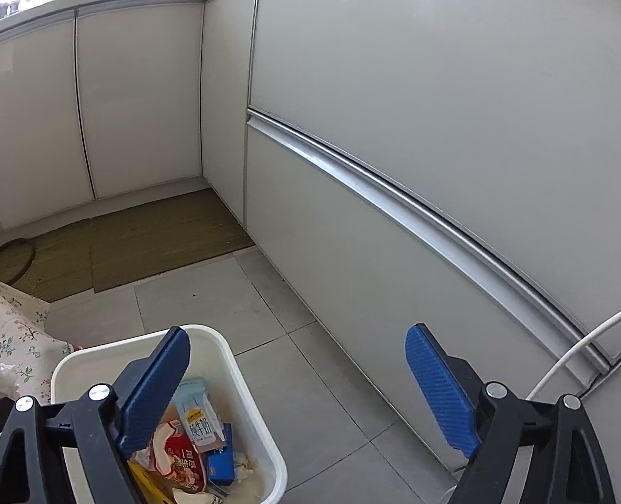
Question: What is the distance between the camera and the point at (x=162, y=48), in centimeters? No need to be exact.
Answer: 66 centimeters

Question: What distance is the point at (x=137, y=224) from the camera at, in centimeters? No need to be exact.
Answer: 88 centimeters

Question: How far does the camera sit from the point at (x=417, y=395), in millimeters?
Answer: 385 millimeters

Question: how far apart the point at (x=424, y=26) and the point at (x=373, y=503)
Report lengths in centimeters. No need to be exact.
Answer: 68 centimeters

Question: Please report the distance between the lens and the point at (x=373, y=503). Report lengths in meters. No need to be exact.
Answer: 0.37 meters

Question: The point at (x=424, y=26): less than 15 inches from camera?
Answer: Yes

